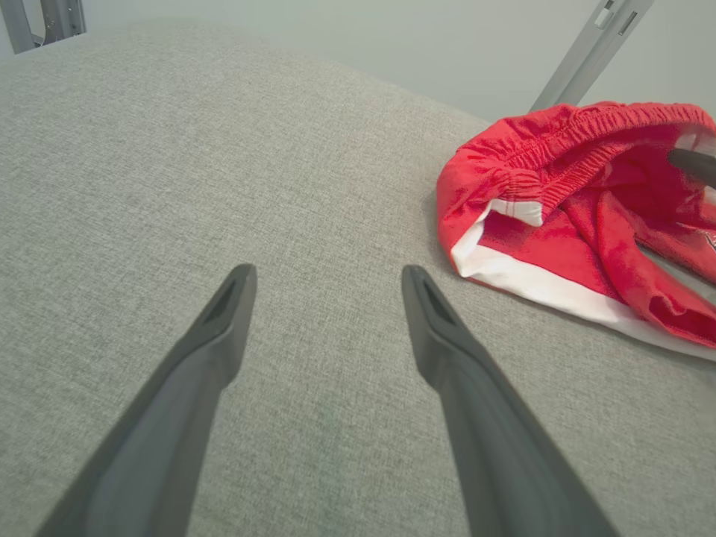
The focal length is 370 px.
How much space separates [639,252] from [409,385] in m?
0.176

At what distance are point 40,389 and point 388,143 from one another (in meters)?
0.249

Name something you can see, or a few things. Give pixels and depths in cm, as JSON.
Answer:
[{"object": "garment", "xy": [594, 224], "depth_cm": 25.0}]

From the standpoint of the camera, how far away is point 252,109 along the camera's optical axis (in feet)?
0.820

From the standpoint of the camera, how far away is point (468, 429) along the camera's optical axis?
7.2cm

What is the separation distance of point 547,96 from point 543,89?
0.014 metres

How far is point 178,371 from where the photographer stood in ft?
0.228

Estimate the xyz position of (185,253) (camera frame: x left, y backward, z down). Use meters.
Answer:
(0.079, -0.161, -0.007)

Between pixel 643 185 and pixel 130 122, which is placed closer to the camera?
pixel 130 122

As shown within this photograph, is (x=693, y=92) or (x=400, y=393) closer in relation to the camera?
(x=400, y=393)

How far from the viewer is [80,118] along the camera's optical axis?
7.57 inches

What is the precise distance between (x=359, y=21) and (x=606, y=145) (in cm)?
50.0

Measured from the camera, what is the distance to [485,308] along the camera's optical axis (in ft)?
0.650

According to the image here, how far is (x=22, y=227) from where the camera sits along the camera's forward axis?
143 mm

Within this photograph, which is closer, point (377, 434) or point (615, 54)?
point (377, 434)

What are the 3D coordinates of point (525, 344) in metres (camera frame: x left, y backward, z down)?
(-0.083, -0.192, 0.038)

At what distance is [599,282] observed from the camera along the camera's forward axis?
230 mm

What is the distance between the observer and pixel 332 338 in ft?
0.526
